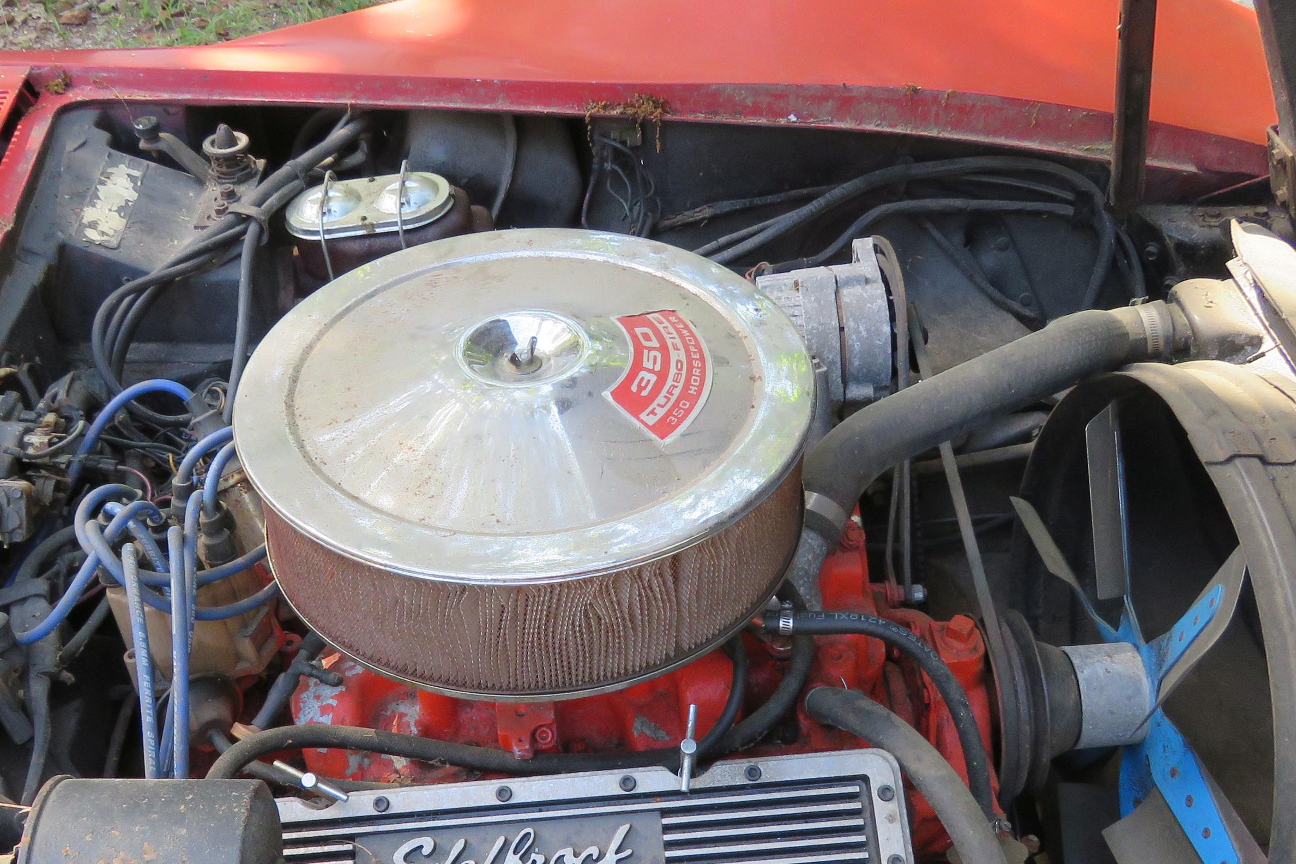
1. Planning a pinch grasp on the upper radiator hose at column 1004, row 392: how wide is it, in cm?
4.4
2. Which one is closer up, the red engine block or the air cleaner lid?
air cleaner lid
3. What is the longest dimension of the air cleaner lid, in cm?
33.1
